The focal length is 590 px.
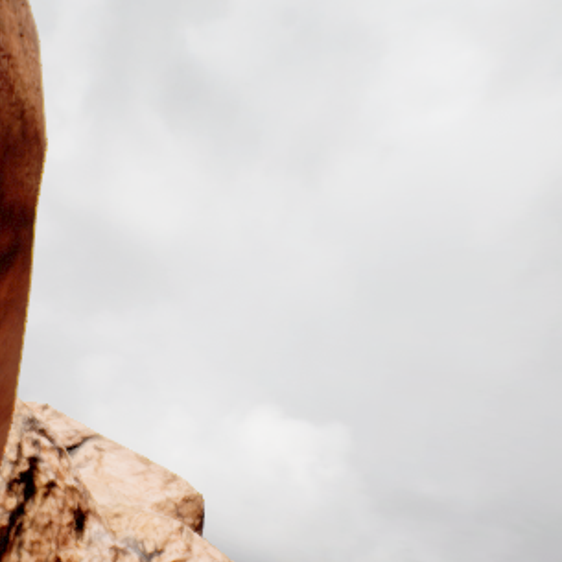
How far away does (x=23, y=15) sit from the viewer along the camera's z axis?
5543mm

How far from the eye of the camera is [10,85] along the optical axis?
509 centimetres

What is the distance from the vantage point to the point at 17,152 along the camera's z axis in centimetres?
533

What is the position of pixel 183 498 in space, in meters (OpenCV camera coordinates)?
(-11.90, 26.16, 67.36)

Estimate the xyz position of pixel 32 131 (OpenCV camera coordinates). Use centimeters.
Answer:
(-246, -145, 561)

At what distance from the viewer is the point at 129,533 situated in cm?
3522

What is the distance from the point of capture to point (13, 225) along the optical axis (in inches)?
213

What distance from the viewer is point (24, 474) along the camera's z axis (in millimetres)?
26053

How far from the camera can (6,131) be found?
5092 millimetres

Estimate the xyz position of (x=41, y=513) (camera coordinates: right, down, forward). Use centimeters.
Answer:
(-1189, 1152, 2665)

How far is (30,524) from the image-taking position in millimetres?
25821

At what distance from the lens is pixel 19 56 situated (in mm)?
5351
